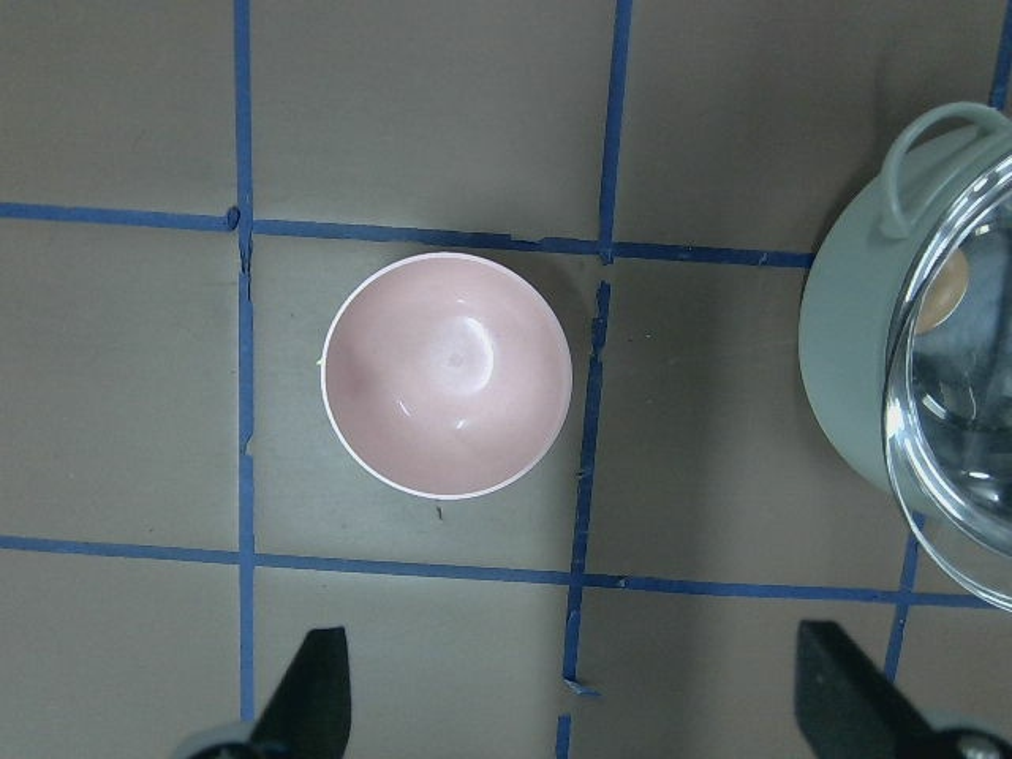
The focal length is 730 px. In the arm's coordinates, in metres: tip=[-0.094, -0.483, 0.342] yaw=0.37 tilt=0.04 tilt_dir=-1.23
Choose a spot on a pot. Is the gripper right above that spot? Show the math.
Pot: pixel (905, 332)
Going straight down, the gripper lands at: (533, 399)
Gap right in the picture: about 0.182 m
Gap up in the picture: about 0.046 m
Picture right, in the arm's axes = (cos(yaw), sin(yaw)) = (cos(0.37), sin(0.37)) = (0.932, 0.362)
Picture up, in the arm's axes = (-sin(yaw), cos(yaw)) = (-0.362, 0.932)
Move = gap right * picture right + gap up * picture up = 0.182 * (0.932, 0.362) + 0.046 * (-0.362, 0.932) = (0.153, 0.109) m
New position = tip + move = (-0.094, -0.483) + (0.153, 0.109) = (0.059, -0.374) m
Distance to move = sqrt(0.153^2 + 0.109^2) = 0.188 m
Lined up (within 0.02 m)? 0.188 >= 0.02, so no
